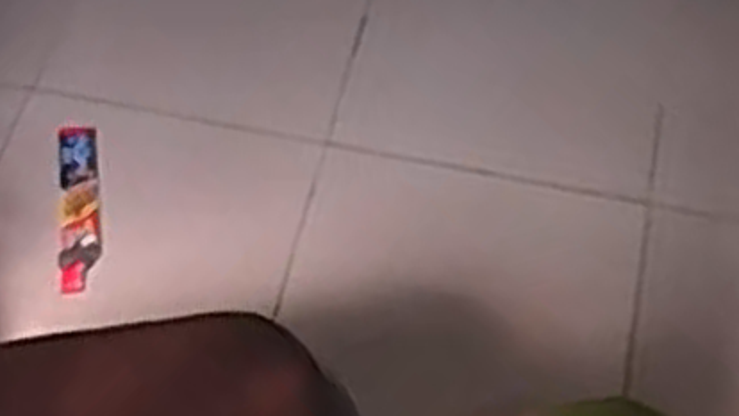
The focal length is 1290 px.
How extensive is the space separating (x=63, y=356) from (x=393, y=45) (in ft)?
2.501

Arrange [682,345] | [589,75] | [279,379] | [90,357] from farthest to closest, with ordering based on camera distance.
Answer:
[589,75], [682,345], [90,357], [279,379]

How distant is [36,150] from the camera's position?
5.141ft

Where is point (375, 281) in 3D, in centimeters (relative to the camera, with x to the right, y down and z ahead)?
(0.7, 8.6, 152.0)

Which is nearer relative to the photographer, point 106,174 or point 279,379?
point 279,379

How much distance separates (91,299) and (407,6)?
561mm

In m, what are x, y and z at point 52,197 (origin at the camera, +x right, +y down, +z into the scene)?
(-0.381, -0.013, 1.532)

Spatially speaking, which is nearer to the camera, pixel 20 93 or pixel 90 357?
pixel 90 357

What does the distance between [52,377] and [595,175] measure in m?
0.781

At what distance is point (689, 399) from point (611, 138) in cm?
33.5

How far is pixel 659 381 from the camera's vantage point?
4.790 feet

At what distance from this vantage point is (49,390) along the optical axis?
1007 mm

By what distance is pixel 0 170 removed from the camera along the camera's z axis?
1.564 metres

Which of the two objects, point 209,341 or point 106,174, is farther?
point 106,174

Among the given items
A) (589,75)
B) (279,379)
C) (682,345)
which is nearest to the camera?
(279,379)

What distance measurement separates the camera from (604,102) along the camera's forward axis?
1613 millimetres

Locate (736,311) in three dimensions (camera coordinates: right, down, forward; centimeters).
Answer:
(40.9, 11.6, 149.2)

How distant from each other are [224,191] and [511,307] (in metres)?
0.368

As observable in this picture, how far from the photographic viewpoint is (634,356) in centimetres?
147.4

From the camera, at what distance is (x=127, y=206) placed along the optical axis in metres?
1.541

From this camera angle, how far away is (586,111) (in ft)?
5.270

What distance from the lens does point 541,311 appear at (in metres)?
1.492

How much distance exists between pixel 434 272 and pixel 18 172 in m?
0.521
